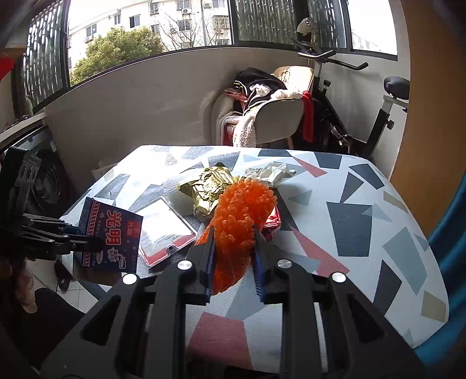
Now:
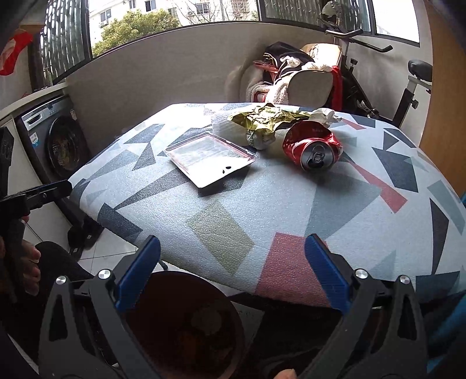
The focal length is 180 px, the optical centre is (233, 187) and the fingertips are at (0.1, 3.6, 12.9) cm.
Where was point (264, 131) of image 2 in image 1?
[203, 210]
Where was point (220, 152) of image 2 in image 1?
[167, 227]
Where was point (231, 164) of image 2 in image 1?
[173, 244]
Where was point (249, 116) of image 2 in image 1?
[194, 186]
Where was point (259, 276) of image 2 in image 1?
[189, 342]
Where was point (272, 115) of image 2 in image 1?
[213, 189]
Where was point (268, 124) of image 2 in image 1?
[208, 201]
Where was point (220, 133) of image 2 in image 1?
[171, 201]
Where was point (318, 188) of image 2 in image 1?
[249, 268]
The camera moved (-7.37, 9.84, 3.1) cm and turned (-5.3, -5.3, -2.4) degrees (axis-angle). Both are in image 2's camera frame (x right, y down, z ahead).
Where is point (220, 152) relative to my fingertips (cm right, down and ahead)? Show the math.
In image 1: (167, 227)
Lens distortion: small
With the camera's turn undone = (167, 227) rotated by (5.3, 5.3, 2.4) degrees = (185, 207)
Shift in y = 207 - 152 = 55 px
Pixels from centre = 207 - 187 = 20 px
Depth = (focal length × move down - pixels from centre × move ahead) / shift = (180 × 9.84 - 20 × 3.1) / 55 = (1771.2 - 62) / 55 = 1709.2 / 55 = 31.1 cm
Right of the camera = (x - centre x) × depth / focal length = (220 - 233) × 31.1 / 180 = -2.2 cm
Down from the camera = (y - centre y) × depth / focal length = (152 - 187) × 31.1 / 180 = -6.0 cm
From the fingertips = (right, down, depth) - fingertips = (-2.2, -6.0, 31.1) - (0.1, 3.6, 12.9) = (-2.3, -9.6, 18.2) cm
Between the fingers? no
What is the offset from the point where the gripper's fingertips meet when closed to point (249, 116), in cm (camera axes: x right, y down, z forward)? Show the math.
In image 1: (194, 186)
Lens distortion: too large to triangulate
Estimated depth ≈ 32.7 cm
Right of the camera ≈ 3.1 cm
Down from the camera ≈ -13.7 cm
From the fingertips = (right, down, depth) - fingertips = (3.1, -13.7, 32.7) - (0.1, 3.6, 12.9) = (3.0, -17.3, 19.8) cm
Between the fingers? no
